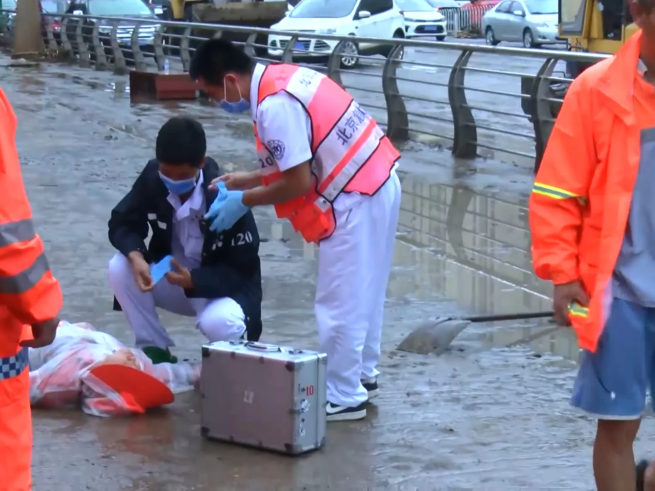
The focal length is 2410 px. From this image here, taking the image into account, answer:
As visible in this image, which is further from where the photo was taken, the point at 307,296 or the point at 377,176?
the point at 307,296

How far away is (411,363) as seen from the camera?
11.2 meters

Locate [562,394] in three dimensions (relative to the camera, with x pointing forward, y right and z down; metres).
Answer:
(10.28, 1.00, 0.64)

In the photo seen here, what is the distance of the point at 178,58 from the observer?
136 feet

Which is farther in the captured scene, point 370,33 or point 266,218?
point 370,33

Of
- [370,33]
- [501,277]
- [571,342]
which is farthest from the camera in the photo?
[370,33]

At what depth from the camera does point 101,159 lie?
77.9ft

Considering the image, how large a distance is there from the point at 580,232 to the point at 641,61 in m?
0.50

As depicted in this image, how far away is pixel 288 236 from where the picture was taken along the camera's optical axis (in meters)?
17.0

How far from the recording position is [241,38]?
45.3 m

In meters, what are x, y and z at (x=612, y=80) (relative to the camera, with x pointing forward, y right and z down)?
(6.37, 0.75, -0.44)

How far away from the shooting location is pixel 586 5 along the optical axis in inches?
1170

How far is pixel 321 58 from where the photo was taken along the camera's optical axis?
42.6 meters

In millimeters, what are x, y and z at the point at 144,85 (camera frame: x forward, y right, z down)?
(35266, -2672, -2339)

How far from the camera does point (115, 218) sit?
1034cm

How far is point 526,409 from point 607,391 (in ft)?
10.9

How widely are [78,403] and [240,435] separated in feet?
3.90

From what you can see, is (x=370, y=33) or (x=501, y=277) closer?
(x=501, y=277)

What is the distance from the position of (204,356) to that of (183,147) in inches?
43.8

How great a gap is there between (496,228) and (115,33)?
99.2 feet

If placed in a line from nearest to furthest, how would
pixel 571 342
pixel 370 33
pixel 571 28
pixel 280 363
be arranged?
pixel 280 363, pixel 571 342, pixel 571 28, pixel 370 33

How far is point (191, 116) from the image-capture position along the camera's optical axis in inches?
1233

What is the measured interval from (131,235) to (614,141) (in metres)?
4.24
